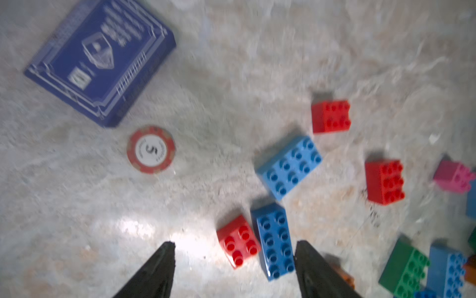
Query: Scanning the photo bottom row first and moving up, which gets encountered later, the red square brick at <238, 241> or the red poker chip at <151, 149>?
Result: the red poker chip
Query: Suppose each object is pasted where the other one was. Is the dark blue oblong brick at <276, 240> now to the right or left of the red poker chip at <151, 149>?
Result: left
Query: Which way should I push the red poker chip at <151, 149> to get it closer to the dark blue oblong brick at <276, 240>: right or left, from the camera's view?
Result: right
Query: If the picture were flipped upside down, would the dark blue oblong brick at <276, 240> be below the red poker chip at <151, 149>?
Result: no
